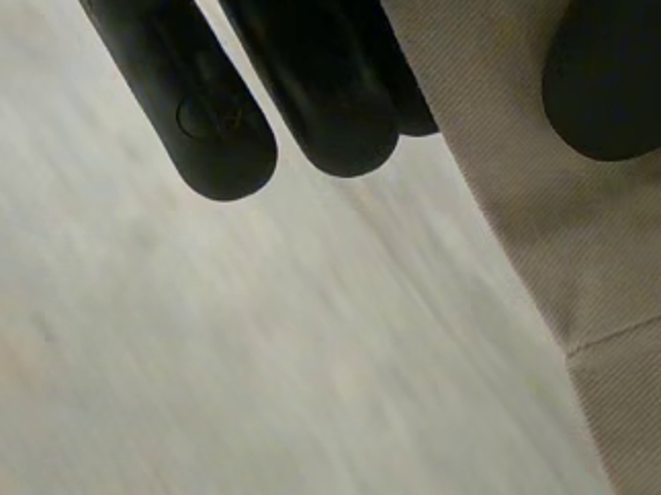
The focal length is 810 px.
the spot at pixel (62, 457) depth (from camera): 638 mm
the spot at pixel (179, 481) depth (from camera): 627 mm
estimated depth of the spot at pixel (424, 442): 626 mm
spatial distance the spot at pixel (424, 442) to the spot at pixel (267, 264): 195 mm
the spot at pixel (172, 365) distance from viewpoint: 661 mm
